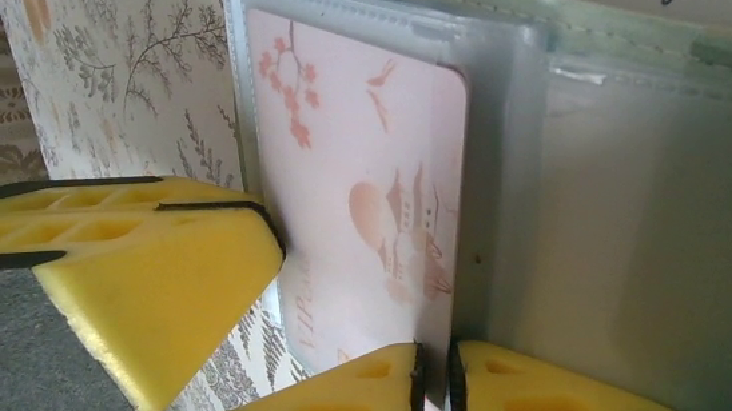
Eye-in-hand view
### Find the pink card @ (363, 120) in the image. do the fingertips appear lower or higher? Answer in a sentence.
In the image, the fingertips appear lower than the pink card @ (363, 120).

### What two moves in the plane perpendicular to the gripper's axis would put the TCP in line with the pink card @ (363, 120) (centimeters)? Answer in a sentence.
In the gripper's frame, pointing the fingers straight at the pink card @ (363, 120) calls for a shift of 1.2 centimeters left and 4.2 centimeters up.

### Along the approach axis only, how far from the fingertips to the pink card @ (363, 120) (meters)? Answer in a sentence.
The fingertips would draw even with the pink card @ (363, 120) after a forward move of 0.012 meters.

